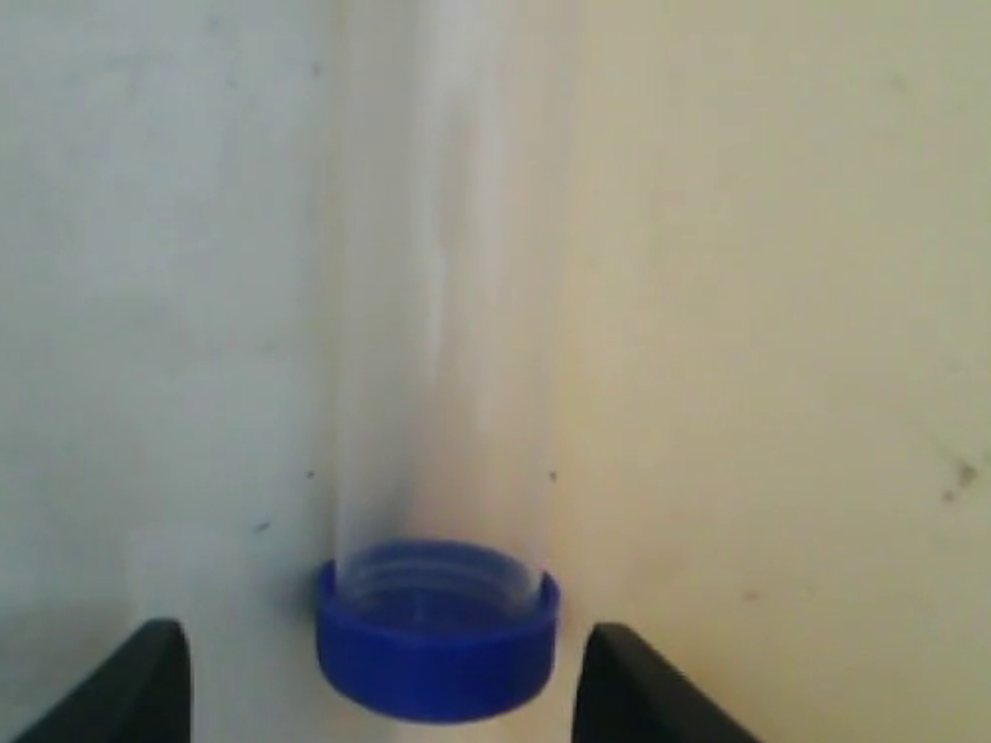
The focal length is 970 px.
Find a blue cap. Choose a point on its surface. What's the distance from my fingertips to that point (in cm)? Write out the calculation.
Where the fingertips would meet: at (392, 697), depth ≈ 12.0 cm
Blue cap: at (433, 652), depth ≈ 11.6 cm
Ahead = object depth - fingertip depth = 11.6 - 12.0 = -0.4 cm
Right of the fingertips ≈ 0.5 cm
Down from the fingertips ≈ -0.6 cm
Straight-line distance = √(ahead² + right² + down²) = √((-0.4)² + 0.5² + (-0.6)²) = 0.9 cm
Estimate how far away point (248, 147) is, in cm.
11.8
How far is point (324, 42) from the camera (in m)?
0.118
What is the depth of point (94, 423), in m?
0.119
